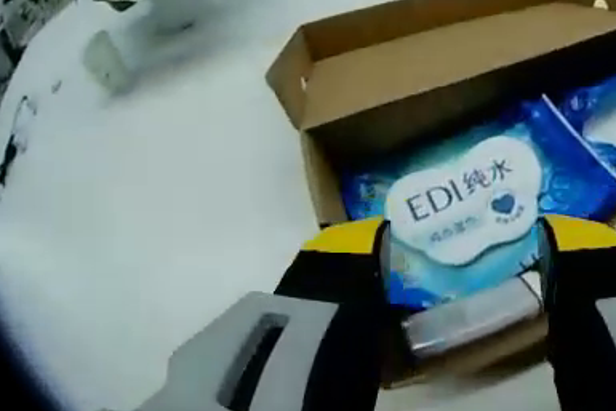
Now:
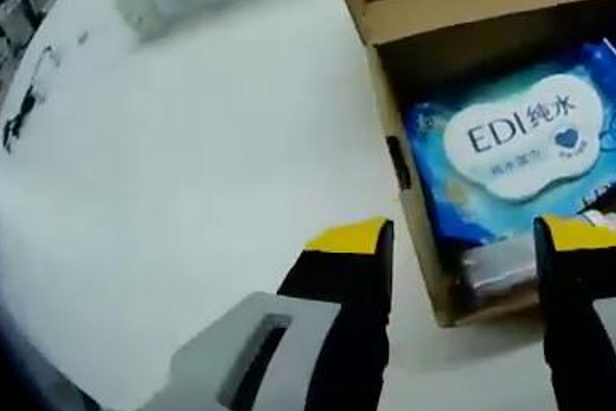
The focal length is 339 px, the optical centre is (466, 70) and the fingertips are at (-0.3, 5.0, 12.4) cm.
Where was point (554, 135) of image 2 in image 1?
[490, 201]
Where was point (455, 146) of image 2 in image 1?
[395, 214]
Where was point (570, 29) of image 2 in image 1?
[508, 87]
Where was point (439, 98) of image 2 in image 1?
[378, 167]
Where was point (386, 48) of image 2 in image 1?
[319, 130]
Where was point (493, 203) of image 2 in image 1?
[434, 268]
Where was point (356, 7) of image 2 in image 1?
[289, 87]
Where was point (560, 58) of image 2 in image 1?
[499, 118]
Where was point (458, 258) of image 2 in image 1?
[402, 323]
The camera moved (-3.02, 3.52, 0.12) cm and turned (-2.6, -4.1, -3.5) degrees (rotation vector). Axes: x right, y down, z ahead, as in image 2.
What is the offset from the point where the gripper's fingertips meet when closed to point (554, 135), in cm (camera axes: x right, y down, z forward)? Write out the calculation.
Match in image 1: (490, 201)
Lens distortion: too large to triangulate
Depth ≈ 21.1 cm
Right of the camera ≈ 5.7 cm
Down from the camera ≈ 4.2 cm
From the fingertips = (right, down, depth) − fingertips = (5.7, 4.2, 21.1) − (-0.3, 5.0, 12.4) = (6.0, -0.8, 8.7) cm
Between the fingers? no
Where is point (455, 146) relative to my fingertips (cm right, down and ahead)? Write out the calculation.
Match in image 1: (395, 214)
Lens distortion: too large to triangulate
Depth ≈ 21.4 cm
Right of the camera = (x − centre x) × depth ÷ focal length = (455 − 466) × 21.4 ÷ 339 = -0.7 cm
Down from the camera = (y − centre y) × depth ÷ focal length = (146 − 70) × 21.4 ÷ 339 = 4.8 cm
From the fingertips = (right, down, depth) − fingertips = (-0.7, 4.8, 21.4) − (-0.3, 5.0, 12.4) = (-0.4, -0.2, 9.0) cm
Between the fingers? no
